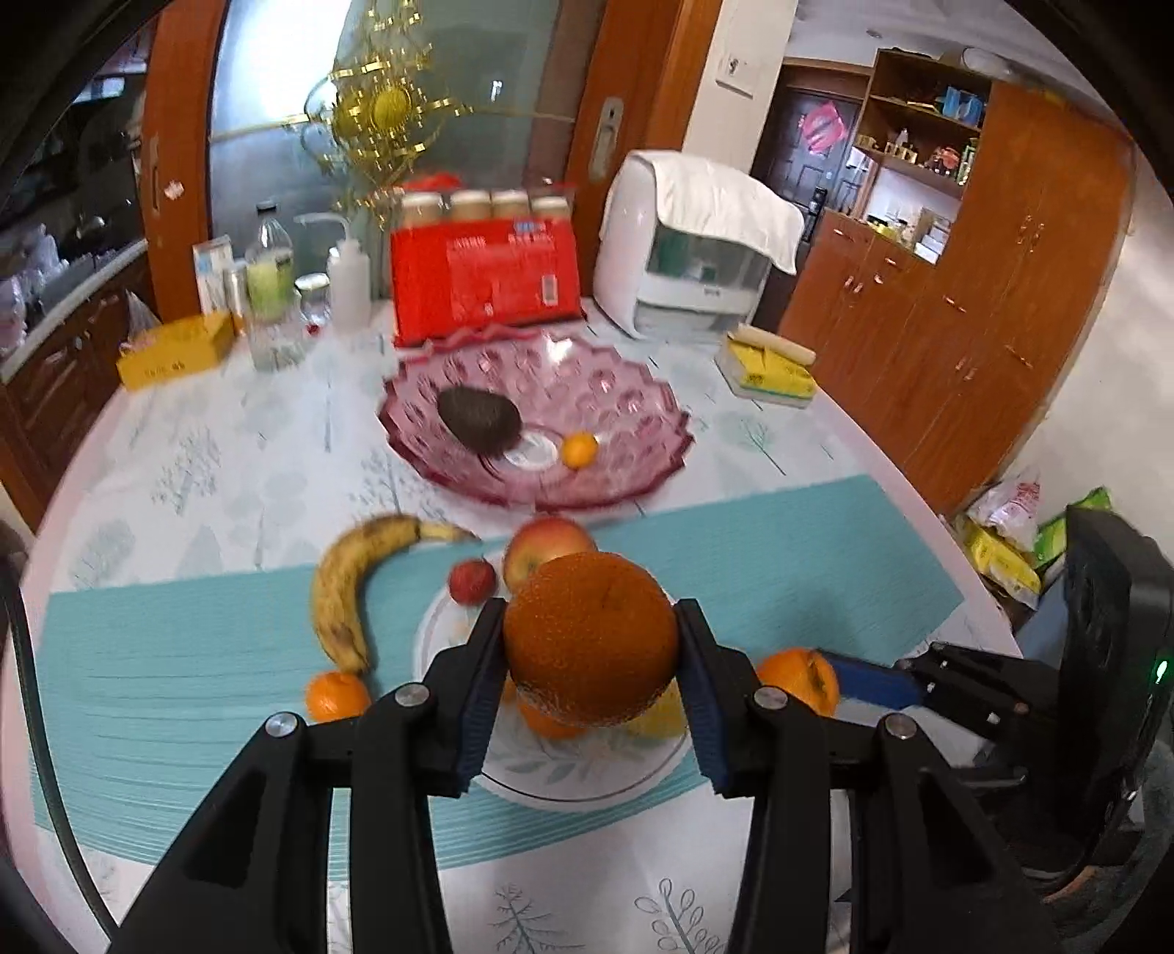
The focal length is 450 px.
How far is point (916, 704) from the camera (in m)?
0.136
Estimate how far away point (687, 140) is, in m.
0.583
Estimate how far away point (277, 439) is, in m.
0.378
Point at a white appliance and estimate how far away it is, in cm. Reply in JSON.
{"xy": [666, 282], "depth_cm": 58.2}
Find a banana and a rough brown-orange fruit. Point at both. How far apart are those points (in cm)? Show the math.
Banana: pixel (376, 538), depth ≈ 29.9 cm
Rough brown-orange fruit: pixel (588, 624), depth ≈ 9.6 cm
Difference in the image plane ≈ 15.0 cm
Depth difference = 29.9 - 9.6 = 20.3 cm
Distance = sqrt(difference in the image plane^2 + depth difference^2) = sqrt(15.0^2 + 20.3^2) = 25.2 cm
